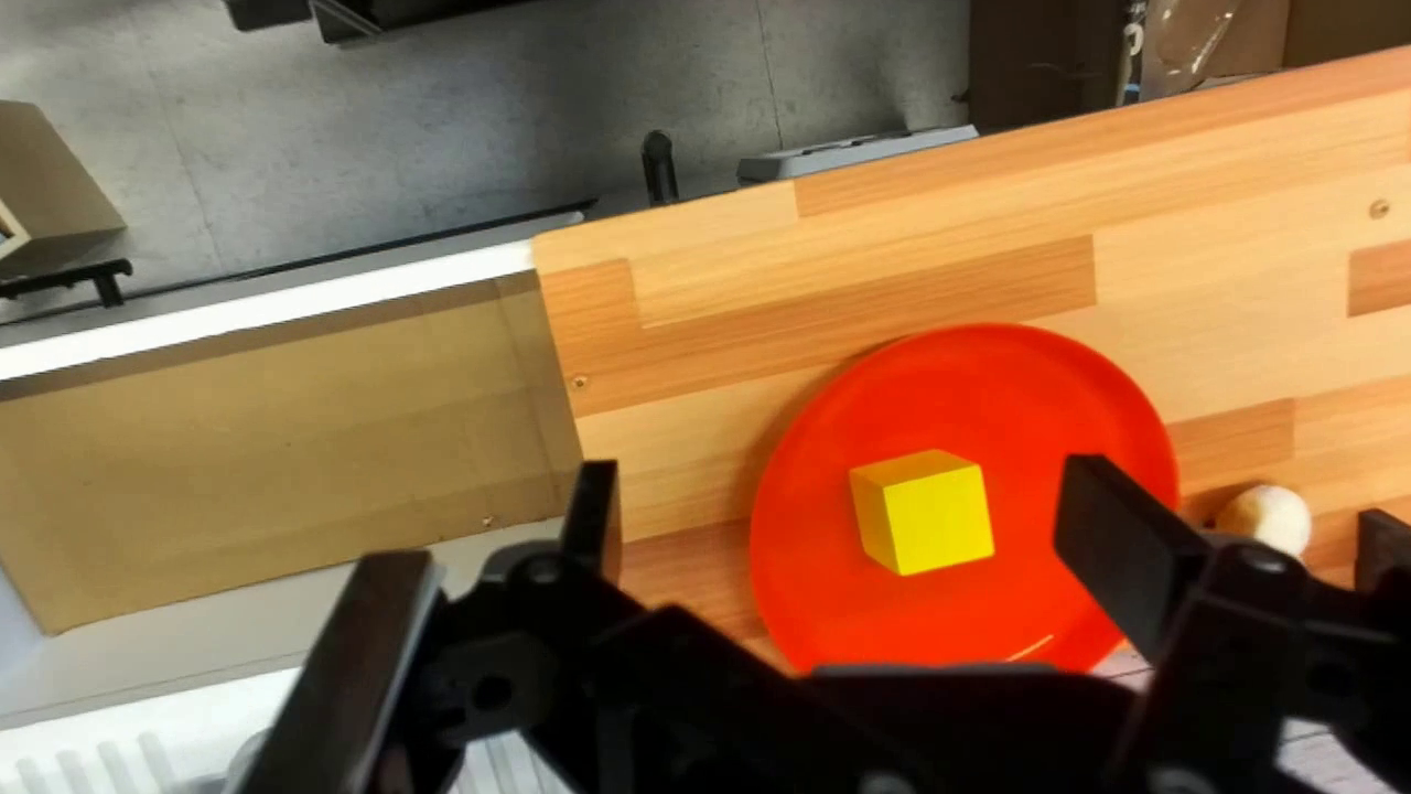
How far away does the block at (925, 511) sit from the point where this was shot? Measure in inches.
~13.5 inches

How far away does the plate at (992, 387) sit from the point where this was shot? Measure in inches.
~14.1 inches

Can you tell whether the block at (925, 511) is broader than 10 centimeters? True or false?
false

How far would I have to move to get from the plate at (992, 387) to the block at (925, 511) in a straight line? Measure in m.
~0.065 meters

